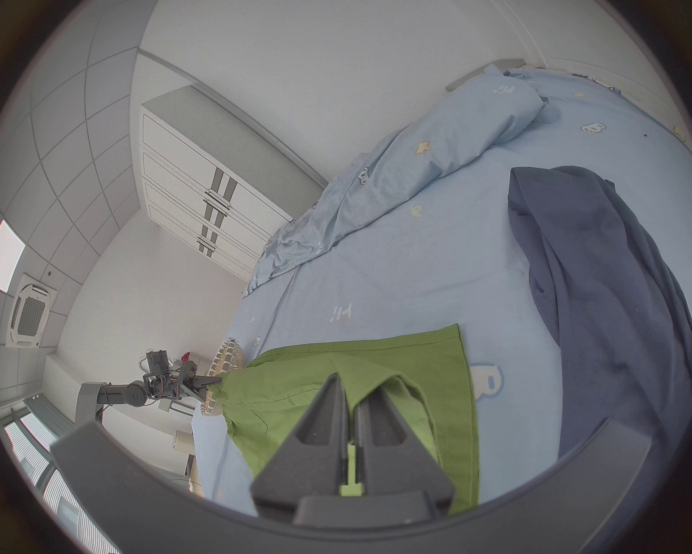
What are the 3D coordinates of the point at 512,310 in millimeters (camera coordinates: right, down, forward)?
(151, 29, 133)

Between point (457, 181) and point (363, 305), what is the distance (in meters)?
0.273

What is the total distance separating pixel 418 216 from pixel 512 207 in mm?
166

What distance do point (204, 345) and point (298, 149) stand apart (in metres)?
3.335

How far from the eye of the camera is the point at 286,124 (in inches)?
44.14

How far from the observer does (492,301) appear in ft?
0.498

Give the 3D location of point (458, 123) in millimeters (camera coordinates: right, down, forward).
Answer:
(219, -299, 262)

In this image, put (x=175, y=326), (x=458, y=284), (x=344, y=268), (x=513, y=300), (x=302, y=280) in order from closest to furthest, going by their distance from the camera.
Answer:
(x=513, y=300) < (x=458, y=284) < (x=344, y=268) < (x=302, y=280) < (x=175, y=326)

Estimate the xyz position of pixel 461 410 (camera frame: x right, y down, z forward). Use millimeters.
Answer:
(96, 109, 119)

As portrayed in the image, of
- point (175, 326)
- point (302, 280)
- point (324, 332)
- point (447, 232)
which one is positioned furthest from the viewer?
point (175, 326)

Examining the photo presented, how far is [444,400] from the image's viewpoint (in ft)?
0.439

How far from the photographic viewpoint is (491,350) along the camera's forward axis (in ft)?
0.431

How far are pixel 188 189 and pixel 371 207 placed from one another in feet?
5.421

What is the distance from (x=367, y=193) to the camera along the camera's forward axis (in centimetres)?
42.4

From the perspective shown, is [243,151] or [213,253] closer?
[243,151]

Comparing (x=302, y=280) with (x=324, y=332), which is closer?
(x=324, y=332)

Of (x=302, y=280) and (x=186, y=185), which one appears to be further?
(x=186, y=185)

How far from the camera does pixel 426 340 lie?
0.183 metres

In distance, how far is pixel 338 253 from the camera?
18.58 inches

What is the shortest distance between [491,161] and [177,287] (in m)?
3.857

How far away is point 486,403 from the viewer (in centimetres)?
11.1

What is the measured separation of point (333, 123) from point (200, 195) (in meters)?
1.178

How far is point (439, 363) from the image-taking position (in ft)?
0.521
